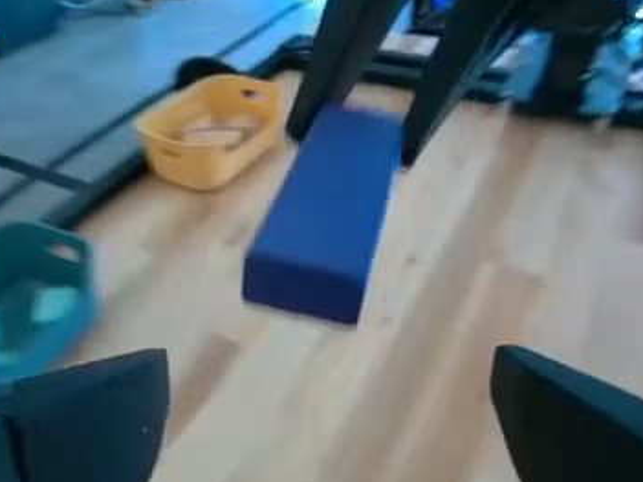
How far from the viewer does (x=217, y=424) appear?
385 mm

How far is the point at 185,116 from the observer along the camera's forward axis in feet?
2.12

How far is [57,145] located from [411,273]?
2.26 meters

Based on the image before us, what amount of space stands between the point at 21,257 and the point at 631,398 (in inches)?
18.90

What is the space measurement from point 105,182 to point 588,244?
0.46 m

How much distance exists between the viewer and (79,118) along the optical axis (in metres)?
2.59

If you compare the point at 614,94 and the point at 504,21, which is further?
the point at 614,94

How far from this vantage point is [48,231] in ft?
1.50

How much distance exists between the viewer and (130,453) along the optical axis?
0.08 metres

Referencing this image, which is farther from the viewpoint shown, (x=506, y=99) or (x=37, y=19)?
(x=37, y=19)

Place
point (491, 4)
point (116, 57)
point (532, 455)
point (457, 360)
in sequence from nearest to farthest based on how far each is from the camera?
point (532, 455), point (491, 4), point (457, 360), point (116, 57)

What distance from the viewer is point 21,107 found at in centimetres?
267.0

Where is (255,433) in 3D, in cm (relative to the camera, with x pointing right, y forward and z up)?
(-4.3, 38.0, -12.6)

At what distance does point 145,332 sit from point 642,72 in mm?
648

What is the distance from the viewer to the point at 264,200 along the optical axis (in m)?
0.59

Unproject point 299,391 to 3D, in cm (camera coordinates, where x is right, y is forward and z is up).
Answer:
(-1.6, 40.8, -10.5)

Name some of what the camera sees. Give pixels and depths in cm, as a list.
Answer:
- block (323, 211): 11.8 cm

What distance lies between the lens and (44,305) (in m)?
0.44
